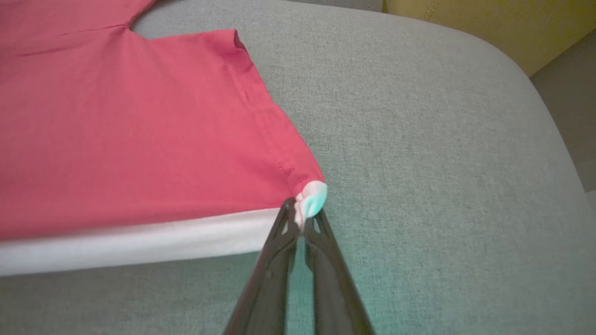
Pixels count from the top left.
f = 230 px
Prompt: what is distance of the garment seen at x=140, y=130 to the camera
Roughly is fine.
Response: Roughly 0.13m.

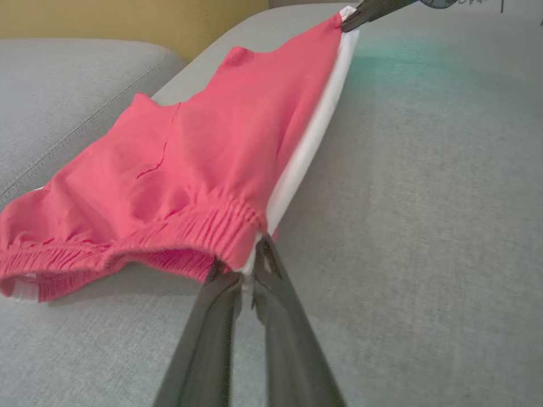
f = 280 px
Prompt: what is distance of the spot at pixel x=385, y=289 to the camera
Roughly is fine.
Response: Roughly 0.16m.

